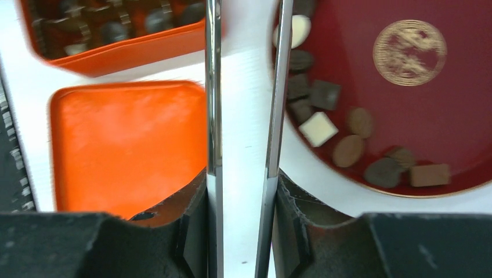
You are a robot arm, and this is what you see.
**Would nudging the camera leftward bring the round gold emblem closer to the middle of the view?**
no

**If I add a logo on one half, which half makes it overlap the part of the orange box at (137, 51), left or right?**
left

